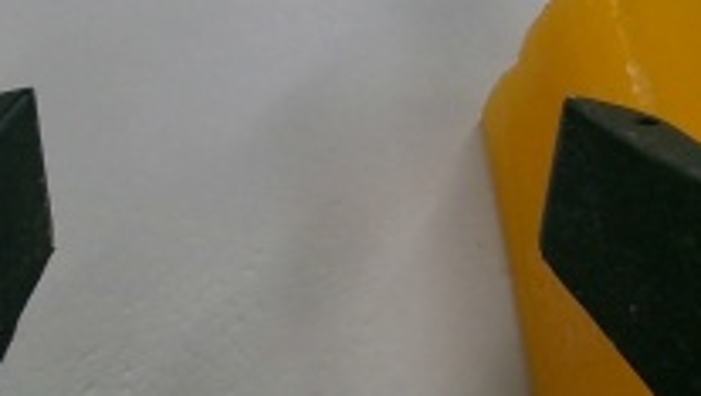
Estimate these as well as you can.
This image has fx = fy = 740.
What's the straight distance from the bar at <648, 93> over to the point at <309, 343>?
0.090 meters.
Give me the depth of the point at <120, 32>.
0.194 meters.
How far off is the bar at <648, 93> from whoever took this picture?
0.131 meters.
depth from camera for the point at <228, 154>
0.187 meters.
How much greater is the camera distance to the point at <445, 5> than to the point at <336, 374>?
0.037 meters.
